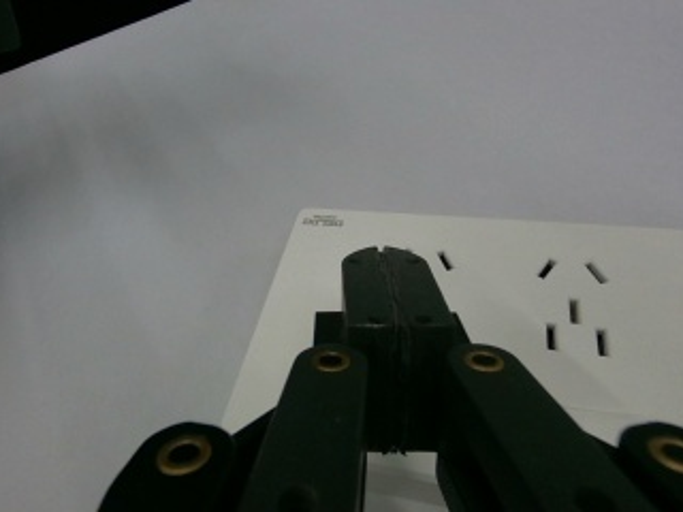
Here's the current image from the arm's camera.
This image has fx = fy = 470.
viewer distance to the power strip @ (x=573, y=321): 13 cm.
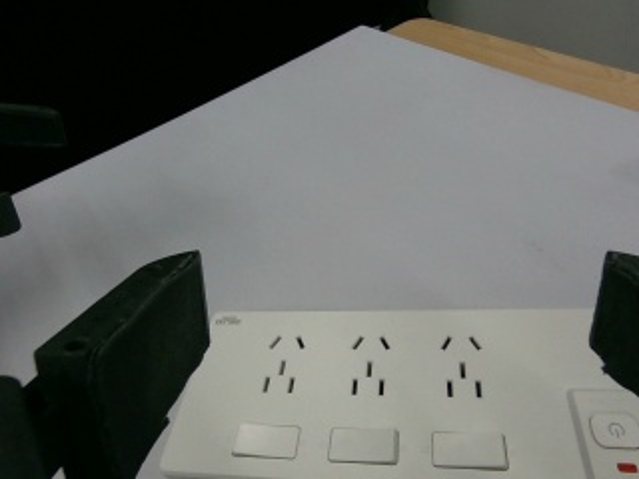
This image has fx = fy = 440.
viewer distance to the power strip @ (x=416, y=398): 19 cm.
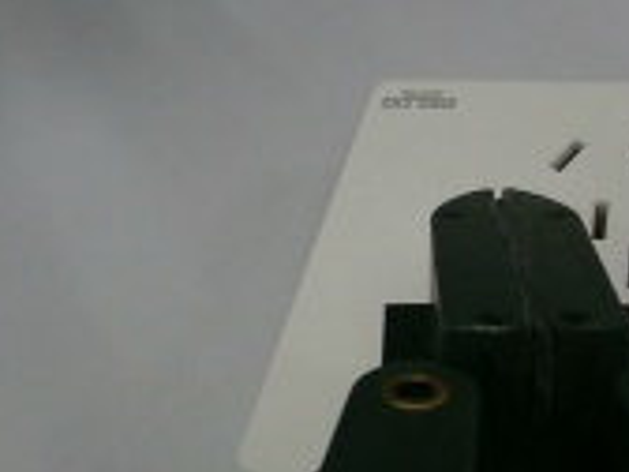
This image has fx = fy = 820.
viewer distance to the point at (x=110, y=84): 23 cm.
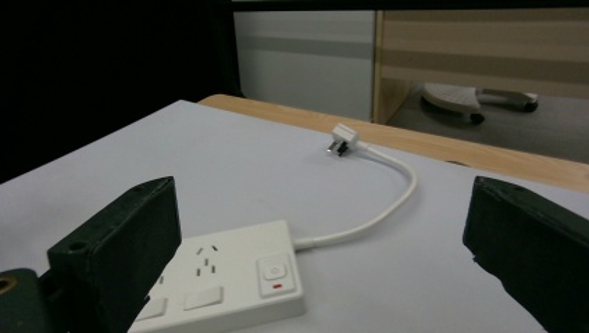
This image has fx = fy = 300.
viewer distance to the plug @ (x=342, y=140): 41 cm.
